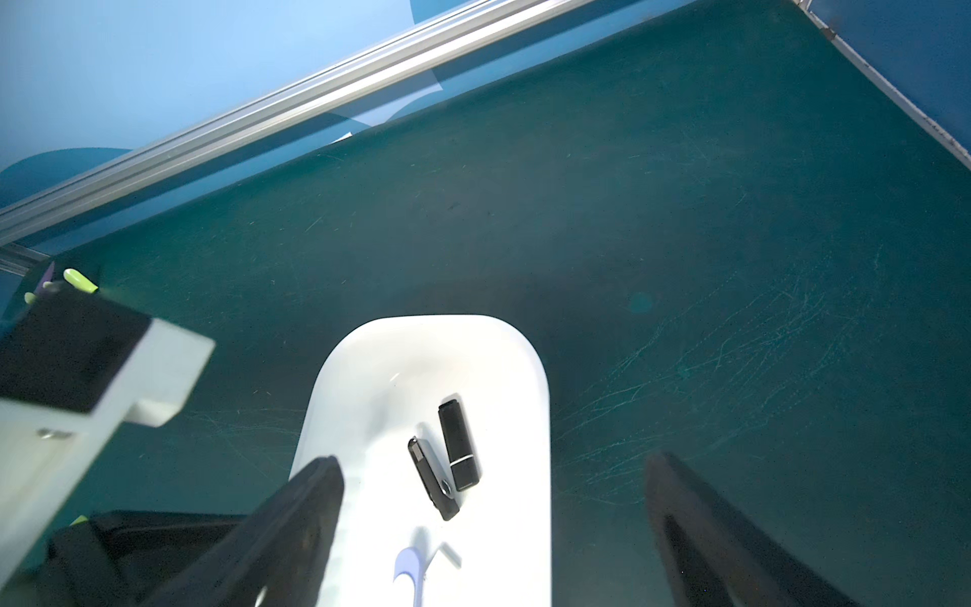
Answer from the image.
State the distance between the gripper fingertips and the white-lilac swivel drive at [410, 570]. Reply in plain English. My estimate: 7.6 inches.
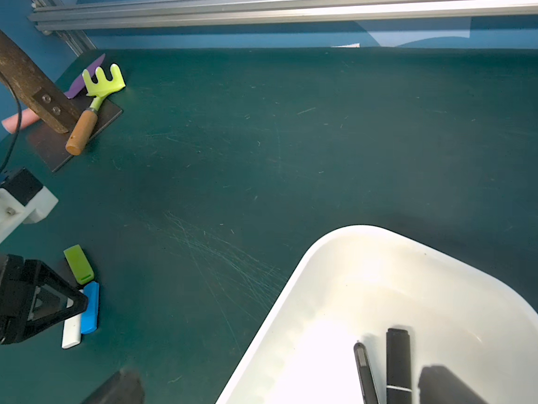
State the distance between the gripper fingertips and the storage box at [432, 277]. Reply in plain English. My estimate: 7.4 inches.
